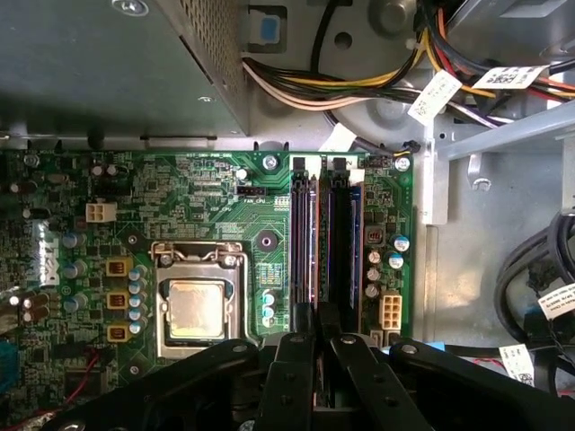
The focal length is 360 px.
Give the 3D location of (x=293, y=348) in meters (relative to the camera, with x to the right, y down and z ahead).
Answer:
(0.002, 0.041, 0.111)

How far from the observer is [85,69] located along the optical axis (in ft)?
0.33

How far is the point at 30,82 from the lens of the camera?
11.0 cm

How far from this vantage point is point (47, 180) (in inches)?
7.74

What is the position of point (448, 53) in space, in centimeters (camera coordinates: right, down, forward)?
(5.4, -5.5, 11.7)

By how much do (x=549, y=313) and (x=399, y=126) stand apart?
12.4 cm

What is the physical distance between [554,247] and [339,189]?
0.394 ft

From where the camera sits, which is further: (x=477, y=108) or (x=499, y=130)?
(x=477, y=108)

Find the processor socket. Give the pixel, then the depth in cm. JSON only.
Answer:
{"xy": [199, 304], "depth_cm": 19.4}

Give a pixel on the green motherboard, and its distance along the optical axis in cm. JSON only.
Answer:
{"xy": [180, 197], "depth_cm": 19.6}

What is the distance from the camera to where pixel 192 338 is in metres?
0.20

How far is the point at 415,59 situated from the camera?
0.18m

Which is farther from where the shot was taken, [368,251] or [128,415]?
[368,251]

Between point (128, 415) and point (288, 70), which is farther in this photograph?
point (288, 70)

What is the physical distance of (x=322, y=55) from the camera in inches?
7.90

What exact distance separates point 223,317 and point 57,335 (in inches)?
3.82

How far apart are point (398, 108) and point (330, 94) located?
0.04 m

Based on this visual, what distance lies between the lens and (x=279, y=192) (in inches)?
7.69

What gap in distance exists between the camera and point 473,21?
0.467ft
